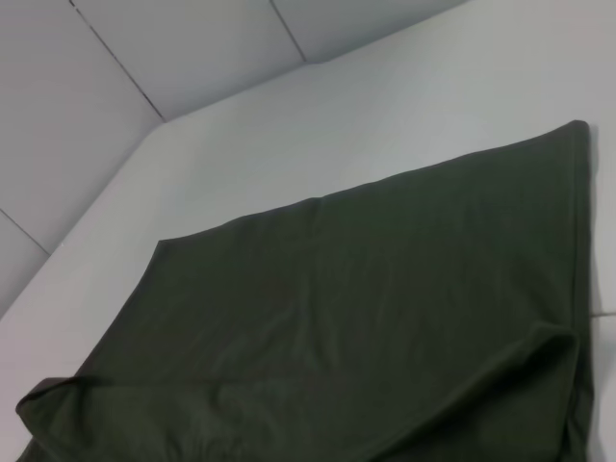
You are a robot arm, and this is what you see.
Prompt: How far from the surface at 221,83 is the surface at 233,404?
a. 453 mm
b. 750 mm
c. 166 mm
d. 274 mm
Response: b.

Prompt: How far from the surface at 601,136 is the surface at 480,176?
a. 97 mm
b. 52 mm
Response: a.

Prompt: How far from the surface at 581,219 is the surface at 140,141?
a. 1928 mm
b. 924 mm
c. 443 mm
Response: b.

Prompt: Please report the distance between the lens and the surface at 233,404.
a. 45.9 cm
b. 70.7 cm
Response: a.

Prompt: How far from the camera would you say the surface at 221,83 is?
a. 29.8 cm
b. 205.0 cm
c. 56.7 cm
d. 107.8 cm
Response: d.

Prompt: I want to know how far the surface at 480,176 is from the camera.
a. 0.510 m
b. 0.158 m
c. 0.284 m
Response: a.

